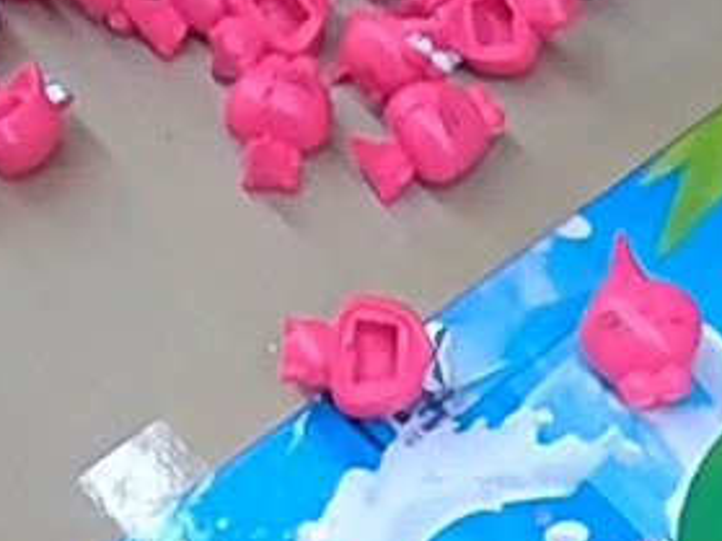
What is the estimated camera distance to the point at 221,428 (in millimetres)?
342

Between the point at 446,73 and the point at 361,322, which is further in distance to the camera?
the point at 446,73

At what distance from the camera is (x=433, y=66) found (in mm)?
371

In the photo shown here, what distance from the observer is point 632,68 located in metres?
0.391

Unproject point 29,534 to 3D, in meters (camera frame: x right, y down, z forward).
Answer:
(-0.071, 0.056, 0.335)

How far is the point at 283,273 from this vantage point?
14.47 inches

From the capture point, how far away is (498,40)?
0.393 metres

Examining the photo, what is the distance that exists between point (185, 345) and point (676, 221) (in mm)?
120

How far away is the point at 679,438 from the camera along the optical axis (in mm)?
326

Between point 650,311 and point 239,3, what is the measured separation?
14.0cm

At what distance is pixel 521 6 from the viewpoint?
379mm

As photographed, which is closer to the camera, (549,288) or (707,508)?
(707,508)

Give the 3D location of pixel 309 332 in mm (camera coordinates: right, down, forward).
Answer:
(-11, 13, 328)

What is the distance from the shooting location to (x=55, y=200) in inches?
15.51

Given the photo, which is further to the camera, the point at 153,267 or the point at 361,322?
the point at 153,267

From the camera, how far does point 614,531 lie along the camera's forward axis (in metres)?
0.315

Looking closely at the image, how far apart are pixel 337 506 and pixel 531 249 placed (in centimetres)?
7.9

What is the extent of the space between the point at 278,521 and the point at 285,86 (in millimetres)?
109

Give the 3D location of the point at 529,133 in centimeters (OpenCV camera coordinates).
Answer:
(4.2, -3.4, 37.9)

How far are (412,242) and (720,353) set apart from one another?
0.081m

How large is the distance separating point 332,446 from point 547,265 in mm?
69
